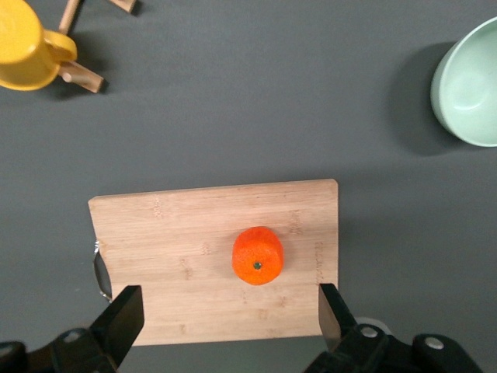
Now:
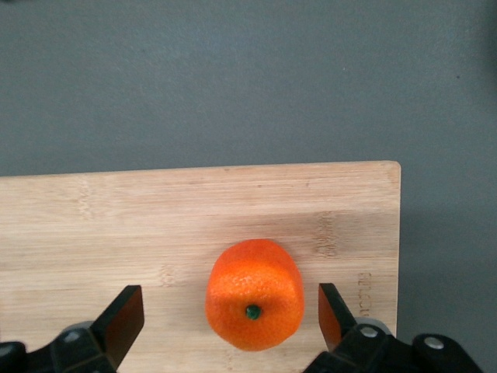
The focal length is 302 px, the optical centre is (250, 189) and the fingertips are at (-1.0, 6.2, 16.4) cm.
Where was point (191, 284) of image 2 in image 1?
[220, 253]
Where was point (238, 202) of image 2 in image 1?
[246, 206]
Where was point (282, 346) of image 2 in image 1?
[273, 283]
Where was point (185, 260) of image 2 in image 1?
[216, 239]
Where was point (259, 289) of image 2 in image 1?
[259, 255]
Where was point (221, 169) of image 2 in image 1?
[235, 188]
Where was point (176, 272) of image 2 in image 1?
[212, 246]
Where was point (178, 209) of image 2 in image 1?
[212, 211]
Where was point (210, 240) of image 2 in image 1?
[230, 228]
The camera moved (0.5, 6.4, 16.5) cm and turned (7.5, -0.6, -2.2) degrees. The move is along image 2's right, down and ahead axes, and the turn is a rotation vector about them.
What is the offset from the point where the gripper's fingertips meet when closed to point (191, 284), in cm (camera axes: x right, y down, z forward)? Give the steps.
Match in image 1: (220, 253)
Lens distortion: small
Without the rotation = (220, 253) rotated by (-7.5, 0.6, 2.2) degrees = (219, 294)
Parallax in x = 219 - 191 = 28 px
Pixels from centre = 219 - 250 = -31 px
Depth = (focal length * move right - pixels from centre * move ahead) / parallax = (302 * 0.5 - (-31) * 16.5) / 28 = (151 - (-511.5)) / 28 = 662.5 / 28 = 23.7 cm
Right of the camera = (x - centre x) * depth / focal length = (191 - 250) * 23.7 / 302 = -4.6 cm
Down from the camera = (y - centre y) * depth / focal length = (284 - 189) * 23.7 / 302 = 7.5 cm
Offset = (right, down, depth) - fingertips = (-4.6, 7.5, 23.7) - (-1.0, 6.2, 16.4) = (-3.6, 1.3, 7.3) cm
If I closed now, would that point be between the fingertips? no
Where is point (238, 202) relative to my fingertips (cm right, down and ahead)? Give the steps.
Match in image 1: (246, 206)
Lens distortion: small
Without the rotation = (246, 206) rotated by (-7.5, 0.6, 2.2) degrees = (248, 246)
Parallax in y = 246 - 202 = 44 px
Pixels from centre = 246 - 189 = 57 px
Depth = (focal length * move down - pixels from centre * move ahead) / parallax = (302 * 6.4 - 57 * 16.5) / 44 = (1932.8 - 940.5) / 44 = 992.3 / 44 = 22.6 cm
Right of the camera = (x - centre x) * depth / focal length = (238 - 250) * 22.6 / 302 = -0.9 cm
Down from the camera = (y - centre y) * depth / focal length = (202 - 189) * 22.6 / 302 = 1.0 cm
Offset = (right, down, depth) - fingertips = (-0.9, 1.0, 22.6) - (-1.0, 6.2, 16.4) = (0.1, -5.2, 6.2) cm
If I closed now, would that point be between the fingertips? no
